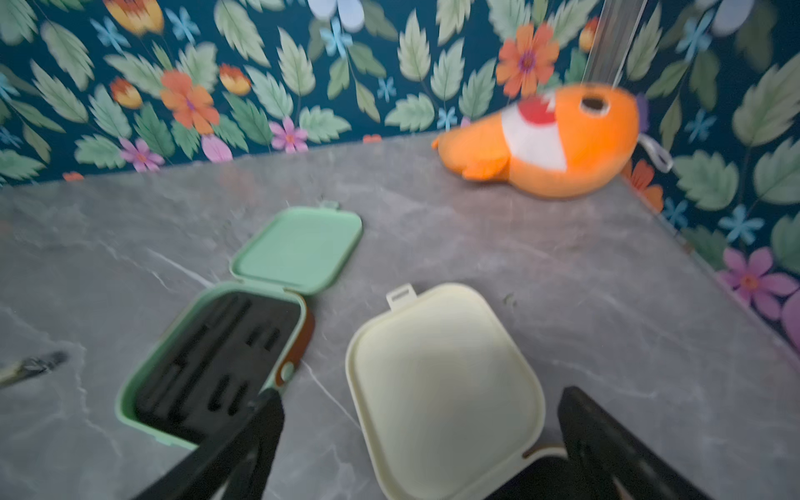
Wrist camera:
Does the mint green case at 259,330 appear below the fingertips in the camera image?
No.
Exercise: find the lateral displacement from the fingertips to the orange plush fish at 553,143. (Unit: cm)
The lateral offset of the orange plush fish at 553,143 from the gripper fingertips is 12.5 cm right.
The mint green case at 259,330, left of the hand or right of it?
The lateral correction needed for the mint green case at 259,330 is to the left.
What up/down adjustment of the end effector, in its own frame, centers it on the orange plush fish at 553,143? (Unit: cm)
The up/down offset of the orange plush fish at 553,143 from the tool axis, in the gripper's own frame, is 5.3 cm up.
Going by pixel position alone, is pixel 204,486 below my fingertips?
Yes.
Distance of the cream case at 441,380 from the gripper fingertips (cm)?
From the fingertips, the distance to the cream case at 441,380 comes to 8.7 cm.
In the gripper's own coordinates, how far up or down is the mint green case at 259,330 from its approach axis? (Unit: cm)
The up/down move of the end effector in its own frame that lines it up with the mint green case at 259,330 is 6.8 cm down.
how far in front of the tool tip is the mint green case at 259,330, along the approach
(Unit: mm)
In the pointing direction, the distance still to close between the jaws and the mint green case at 259,330 is 109 mm.
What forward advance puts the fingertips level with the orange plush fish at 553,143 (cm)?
Measured along the approach axis, the fingertips are short of the orange plush fish at 553,143 by 19.2 cm.
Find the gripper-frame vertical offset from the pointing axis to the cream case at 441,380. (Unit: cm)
The TCP, moving up or down in the gripper's frame to center on the cream case at 441,380, needs to go 6.0 cm down.
